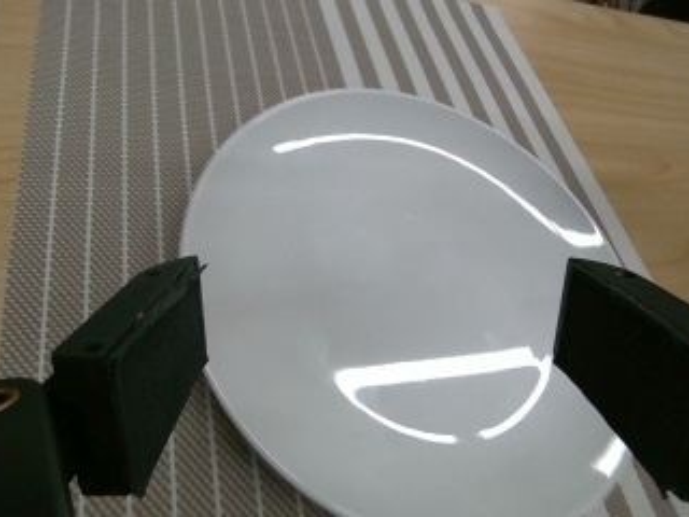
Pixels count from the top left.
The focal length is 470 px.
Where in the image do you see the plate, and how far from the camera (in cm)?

x=390, y=291, 20 centimeters

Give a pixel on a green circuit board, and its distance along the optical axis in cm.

No green circuit board in view, so I can't say.

